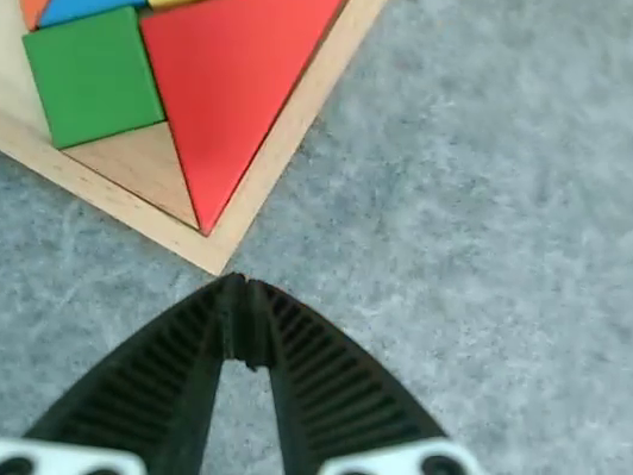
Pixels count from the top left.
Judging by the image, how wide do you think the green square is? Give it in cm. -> Just about 3.4cm.
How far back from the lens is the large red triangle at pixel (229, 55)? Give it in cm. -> Its depth is about 16.1cm.
